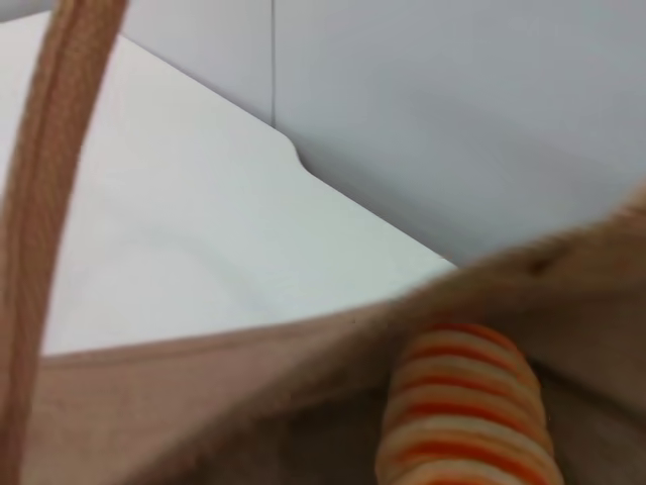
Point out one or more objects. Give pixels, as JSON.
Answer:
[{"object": "bread", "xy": [469, 414]}]

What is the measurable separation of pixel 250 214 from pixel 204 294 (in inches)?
3.66

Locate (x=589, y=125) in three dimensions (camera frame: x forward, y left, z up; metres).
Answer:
(0.350, -0.148, 0.067)

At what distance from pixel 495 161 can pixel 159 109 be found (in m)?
0.337

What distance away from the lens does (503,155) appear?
1.326ft

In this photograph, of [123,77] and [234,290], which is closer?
[234,290]

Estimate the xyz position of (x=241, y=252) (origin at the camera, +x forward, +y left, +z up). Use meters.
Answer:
(0.445, 0.064, -0.006)

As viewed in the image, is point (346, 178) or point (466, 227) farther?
point (346, 178)

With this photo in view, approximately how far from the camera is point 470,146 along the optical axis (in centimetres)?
42.1

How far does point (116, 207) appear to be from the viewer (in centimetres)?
47.5

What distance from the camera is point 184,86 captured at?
24.85 inches

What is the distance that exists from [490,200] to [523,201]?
0.027m

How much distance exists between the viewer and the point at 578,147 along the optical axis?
0.361 metres

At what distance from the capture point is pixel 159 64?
0.666 meters

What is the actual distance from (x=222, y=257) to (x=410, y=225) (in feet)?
0.532

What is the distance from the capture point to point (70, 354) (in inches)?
14.51

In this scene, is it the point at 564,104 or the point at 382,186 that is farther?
the point at 382,186

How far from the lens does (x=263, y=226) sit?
469 mm
